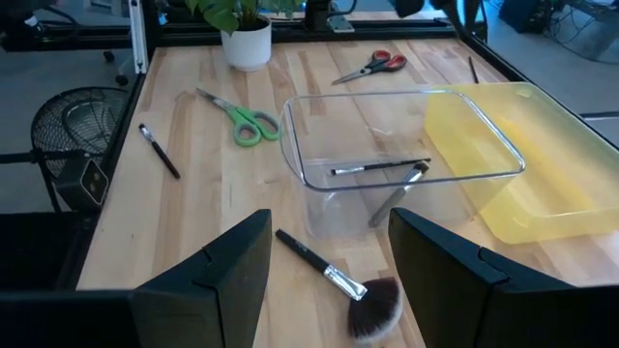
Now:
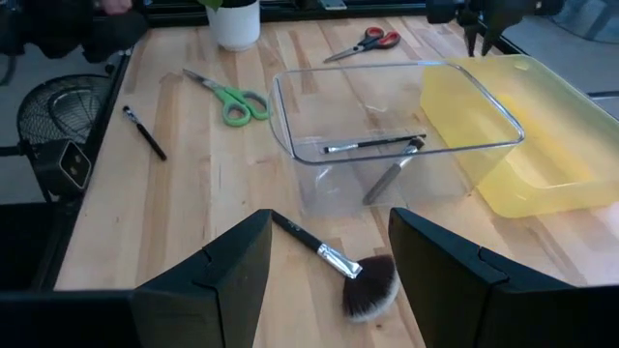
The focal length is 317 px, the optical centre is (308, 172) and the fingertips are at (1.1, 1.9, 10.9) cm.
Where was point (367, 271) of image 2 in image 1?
[371, 293]
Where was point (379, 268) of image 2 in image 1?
[383, 290]
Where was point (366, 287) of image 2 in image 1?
[370, 310]
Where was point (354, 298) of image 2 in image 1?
[359, 319]
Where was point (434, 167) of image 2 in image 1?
[438, 191]
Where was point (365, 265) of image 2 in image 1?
[370, 287]
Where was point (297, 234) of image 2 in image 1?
[304, 255]
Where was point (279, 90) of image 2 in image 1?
[290, 116]
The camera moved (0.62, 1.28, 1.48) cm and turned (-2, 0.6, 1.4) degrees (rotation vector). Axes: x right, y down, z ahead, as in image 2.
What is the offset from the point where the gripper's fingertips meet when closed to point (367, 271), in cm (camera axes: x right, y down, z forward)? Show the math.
Match in image 1: (371, 293)
Lens distortion: small
With the camera's turn undone = (371, 293) rotated by (2, -0.6, -1.4) degrees = (370, 279)
Disparity in y = 279 - 271 = 8 px, too small to triangulate
Depth by eye ≈ 30.4 cm
Right of the camera = (x - centre x) × depth / focal length = (367 - 308) × 30.4 / 317 = 5.7 cm
Down from the camera = (y - centre y) × depth / focal length = (271 - 172) × 30.4 / 317 = 9.5 cm
Offset = (right, down, depth) - fingertips = (5.7, 9.5, 30.4) - (1.1, 1.9, 10.9) = (4.6, 7.6, 19.5) cm
Between the fingers? no
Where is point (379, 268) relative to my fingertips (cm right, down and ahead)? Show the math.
Match in image 1: (383, 290)
Lens distortion: small
With the camera's turn undone = (383, 290) rotated by (2, -0.6, -1.4) degrees = (381, 275)
Disparity in y = 275 - 268 = 7 px, too small to triangulate
Depth by eye ≈ 30.6 cm
Right of the camera = (x - centre x) × depth / focal length = (379 - 308) × 30.6 / 317 = 6.9 cm
Down from the camera = (y - centre y) × depth / focal length = (268 - 172) × 30.6 / 317 = 9.3 cm
Offset = (right, down, depth) - fingertips = (6.9, 9.3, 30.6) - (1.1, 1.9, 10.9) = (5.8, 7.4, 19.7) cm
Between the fingers? no
